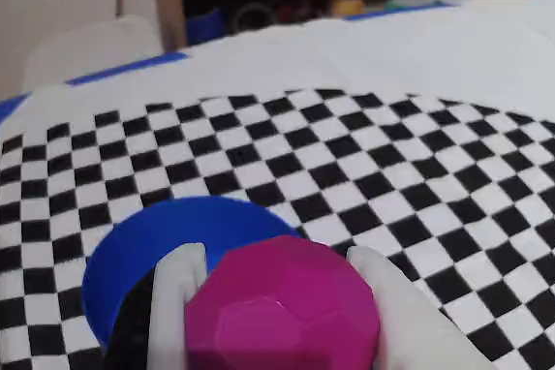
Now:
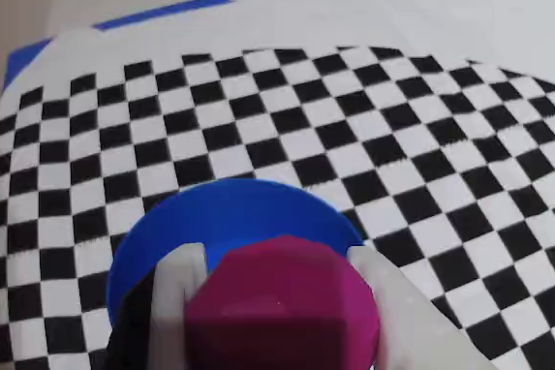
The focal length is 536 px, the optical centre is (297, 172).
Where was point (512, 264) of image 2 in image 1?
[453, 265]
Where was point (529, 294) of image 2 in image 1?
[471, 290]
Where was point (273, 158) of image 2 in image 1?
[229, 187]
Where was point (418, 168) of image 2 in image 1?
[361, 188]
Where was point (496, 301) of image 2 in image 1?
[438, 297]
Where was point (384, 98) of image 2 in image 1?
[327, 132]
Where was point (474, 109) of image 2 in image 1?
[412, 136]
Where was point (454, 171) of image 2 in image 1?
[394, 189]
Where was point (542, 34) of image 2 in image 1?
[481, 66]
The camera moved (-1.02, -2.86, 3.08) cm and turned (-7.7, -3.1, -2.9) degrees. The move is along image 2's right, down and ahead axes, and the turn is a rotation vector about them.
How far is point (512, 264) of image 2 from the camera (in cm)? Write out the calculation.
Match in image 1: (453, 265)
Lens distortion: too large to triangulate
Depth ~ 24.0 cm
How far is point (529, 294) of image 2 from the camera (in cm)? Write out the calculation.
Match in image 1: (471, 290)
Lens distortion: too large to triangulate
Depth ~ 22.9 cm
